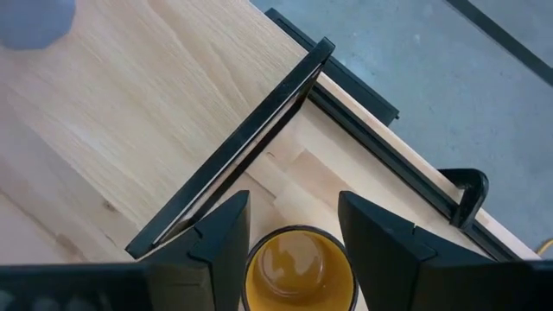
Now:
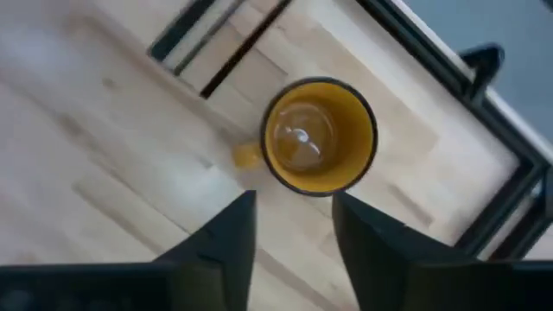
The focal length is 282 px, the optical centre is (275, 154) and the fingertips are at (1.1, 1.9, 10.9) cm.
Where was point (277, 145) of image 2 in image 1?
[267, 265]
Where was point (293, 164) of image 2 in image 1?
[280, 291]
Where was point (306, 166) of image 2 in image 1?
[296, 293]
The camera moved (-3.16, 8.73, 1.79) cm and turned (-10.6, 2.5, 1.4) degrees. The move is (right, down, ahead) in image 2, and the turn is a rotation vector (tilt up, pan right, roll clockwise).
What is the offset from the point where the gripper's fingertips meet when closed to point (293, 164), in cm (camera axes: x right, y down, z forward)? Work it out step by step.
Match in image 1: (280, 291)
Lens distortion: small
Corrected for the turn = (280, 291) rotated by (10.6, -2.5, -1.4) degrees = (270, 231)
Shift in y = 231 - 164 = 67 px
Pixels from centre = 231 - 154 = 77 px
Depth = (focal length · move down - pixels from centre · move ahead) / shift = (282 · 8.73 - 77 · 1.79) / 67 = (2461.86 - 137.83) / 67 = 2324.03 / 67 = 34.7 cm
Right of the camera = (x - centre x) · depth / focal length = (293 - 275) · 34.7 / 282 = 2.2 cm
Down from the camera = (y - centre y) · depth / focal length = (164 - 154) · 34.7 / 282 = 1.2 cm
From the fingertips = (right, down, depth) - fingertips = (2.2, 1.2, 34.7) - (1.1, 1.9, 10.9) = (1.1, -0.7, 23.8) cm
Is that point where the fingertips would close? no
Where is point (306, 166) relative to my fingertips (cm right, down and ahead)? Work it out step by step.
Match in image 1: (296, 293)
Lens distortion: small
Corrected for the turn = (296, 293) rotated by (10.6, -2.5, -1.4) degrees = (285, 232)
Shift in y = 232 - 166 = 66 px
Pixels from centre = 232 - 154 = 78 px
Depth = (focal length · move down - pixels from centre · move ahead) / shift = (282 · 8.73 - 78 · 1.79) / 66 = (2461.86 - 139.62) / 66 = 2322.24 / 66 = 35.2 cm
Right of the camera = (x - centre x) · depth / focal length = (306 - 275) · 35.2 / 282 = 3.9 cm
Down from the camera = (y - centre y) · depth / focal length = (166 - 154) · 35.2 / 282 = 1.5 cm
From the fingertips = (right, down, depth) - fingertips = (3.9, 1.5, 35.2) - (1.1, 1.9, 10.9) = (2.8, -0.4, 24.3) cm
Is that point where the fingertips would close? no
